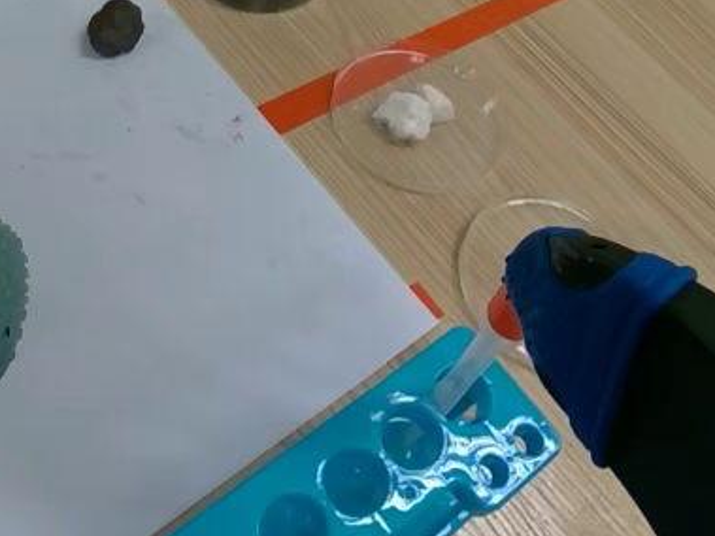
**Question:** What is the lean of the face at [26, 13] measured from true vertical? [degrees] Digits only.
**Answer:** 90

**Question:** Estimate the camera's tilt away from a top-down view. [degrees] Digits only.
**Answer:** 30

